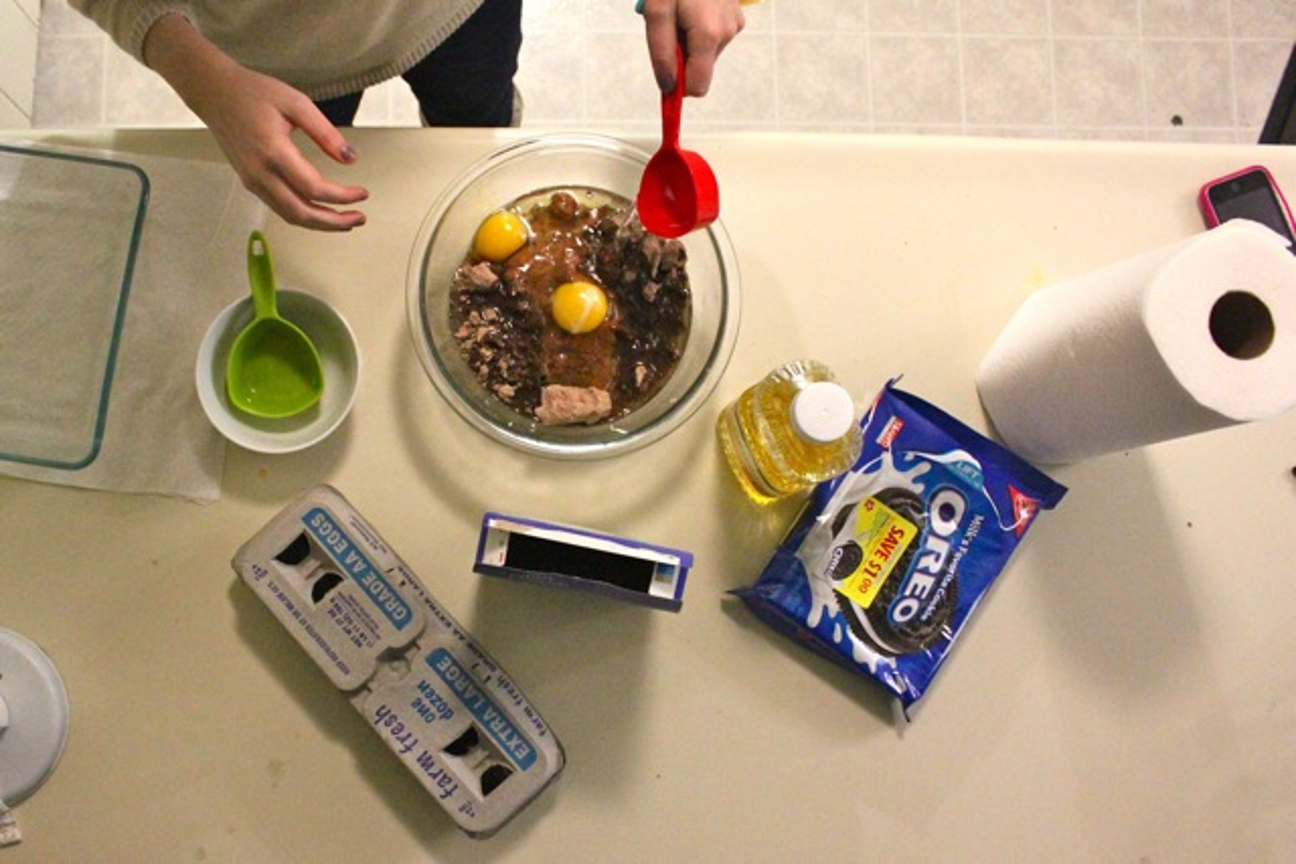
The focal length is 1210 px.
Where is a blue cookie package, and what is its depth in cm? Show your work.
Pixel: (900, 545)
Edge pixels: (815, 646), (989, 440)
Span in the image = sqrt((989 - 815)^2 + (646 - 440)^2) = 270 px
True span: about 20.6 cm
Depth = focal length * true span / span in the image = 1210 * 20.6 / 270 = 92.3 cm
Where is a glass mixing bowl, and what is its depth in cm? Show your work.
Pixel: (456, 243)
Edge pixels: (440, 199), (699, 405)
Span in the image = sqrt((699 - 440)^2 + (405 - 199)^2) = 331 px
True span: about 25.3 cm
Depth = focal length * true span / span in the image = 1210 * 25.3 / 331 = 92.5 cm
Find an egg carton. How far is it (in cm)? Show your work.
Pixel: (403, 660)
Edge pixels: (274, 519), (529, 802)
Span in the image = sqrt((529 - 274)^2 + (802 - 519)^2) = 381 px
True span: about 27.8 cm
Depth = focal length * true span / span in the image = 1210 * 27.8 / 381 = 88.3 cm
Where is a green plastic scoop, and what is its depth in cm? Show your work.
Pixel: (270, 351)
Edge pixels: (254, 231), (280, 415)
Span in the image = sqrt((280 - 254)^2 + (415 - 231)^2) = 186 px
True span: about 14.0 cm
Depth = focal length * true span / span in the image = 1210 * 14.0 / 186 = 91.1 cm
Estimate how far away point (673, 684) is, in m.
0.922
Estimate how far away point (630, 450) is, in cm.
91.8
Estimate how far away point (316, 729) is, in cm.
89.6
